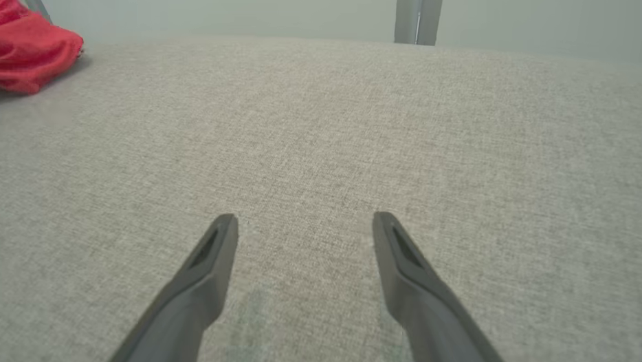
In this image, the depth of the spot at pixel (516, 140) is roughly 0.169 m.
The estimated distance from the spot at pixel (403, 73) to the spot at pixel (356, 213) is 0.132 m.
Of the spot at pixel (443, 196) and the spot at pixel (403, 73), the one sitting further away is the spot at pixel (403, 73).
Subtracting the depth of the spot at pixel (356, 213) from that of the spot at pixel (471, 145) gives 0.030 m.
